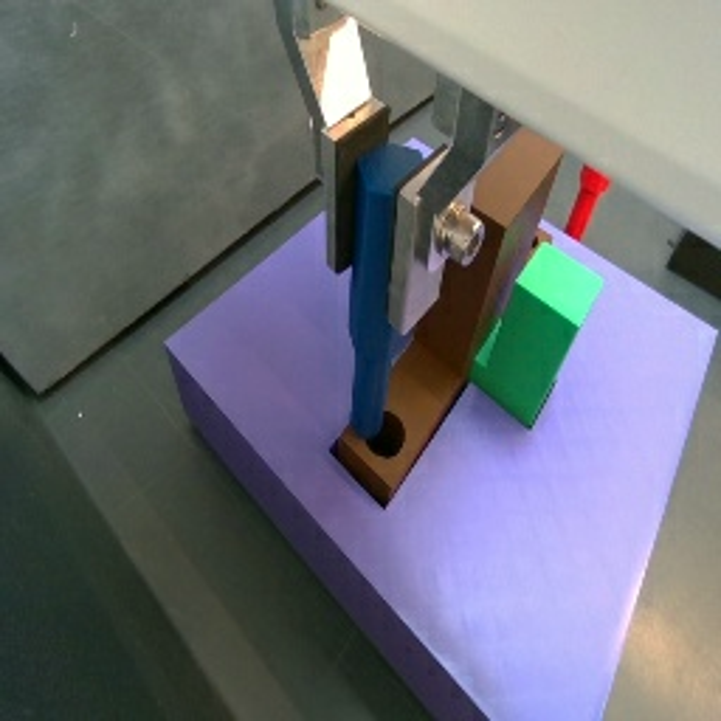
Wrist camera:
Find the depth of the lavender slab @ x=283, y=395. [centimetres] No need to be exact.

22 centimetres

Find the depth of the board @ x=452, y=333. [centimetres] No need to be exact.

21 centimetres

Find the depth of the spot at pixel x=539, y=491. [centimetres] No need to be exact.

20 centimetres

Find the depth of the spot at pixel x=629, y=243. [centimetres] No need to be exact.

39 centimetres

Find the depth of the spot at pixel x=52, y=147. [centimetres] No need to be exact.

28 centimetres

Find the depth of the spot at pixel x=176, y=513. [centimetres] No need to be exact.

25 centimetres

